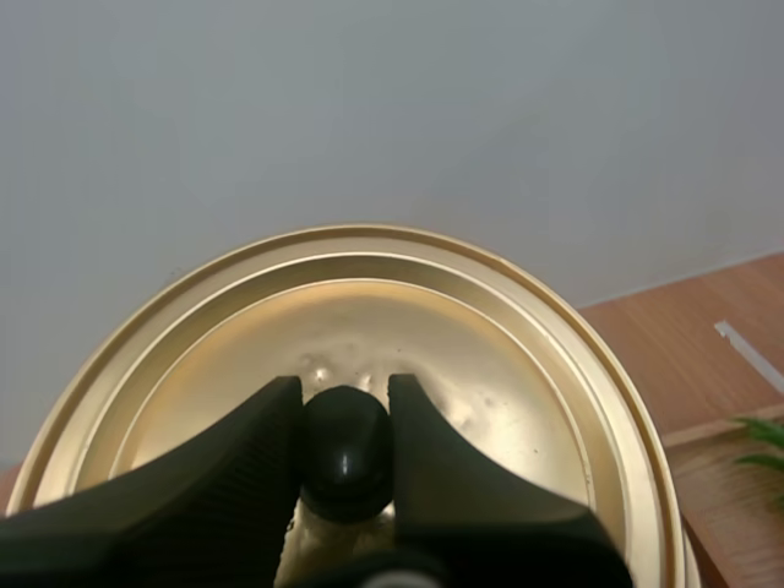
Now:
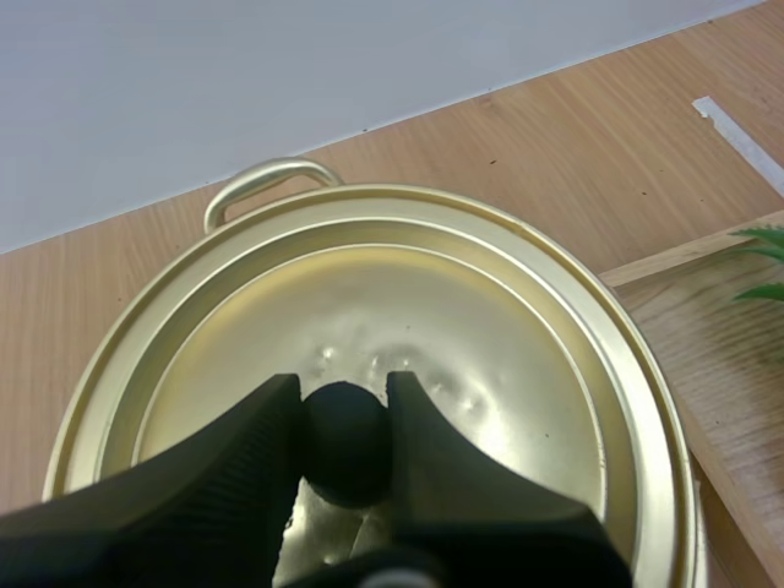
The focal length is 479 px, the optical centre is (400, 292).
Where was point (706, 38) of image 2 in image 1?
[722, 280]
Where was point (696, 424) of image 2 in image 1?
[720, 549]
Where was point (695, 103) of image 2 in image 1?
[716, 325]
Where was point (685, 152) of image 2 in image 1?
[709, 359]
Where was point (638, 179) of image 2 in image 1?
[676, 376]
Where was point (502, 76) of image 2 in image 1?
[578, 301]
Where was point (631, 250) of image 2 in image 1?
[672, 426]
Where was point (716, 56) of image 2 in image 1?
[730, 293]
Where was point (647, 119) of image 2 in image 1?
[681, 335]
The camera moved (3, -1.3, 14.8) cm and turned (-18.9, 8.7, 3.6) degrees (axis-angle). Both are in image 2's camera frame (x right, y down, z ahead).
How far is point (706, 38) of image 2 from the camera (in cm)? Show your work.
Match in image 1: (722, 280)
Lens distortion: small
With the camera's turn undone = (722, 280) rotated by (18.9, -8.7, -3.6) degrees = (637, 104)
Disparity in x = 637 - 706 = -69 px
Pixels from centre = 637 - 400 = 237 px
Depth = (focal length * move right - pixels from centre * move ahead) / disparity = (479 * 3 - 237 * 14.8) / (-69) = (1437 - 3507.6) / (-69) = -2070.6 / (-69) = 30.0 cm
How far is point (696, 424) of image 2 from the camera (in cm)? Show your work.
Match in image 1: (720, 549)
Lens distortion: small
With the camera's turn undone = (720, 549) rotated by (18.9, -8.7, -3.6) degrees = (607, 344)
Disparity in x = 607 - 696 = -89 px
Pixels from centre = 607 - 400 = 207 px
Depth = (focal length * move right - pixels from centre * move ahead) / disparity = (479 * 3 - 207 * 14.8) / (-89) = (1437 - 3063.6) / (-89) = -1626.6 / (-89) = 18.3 cm
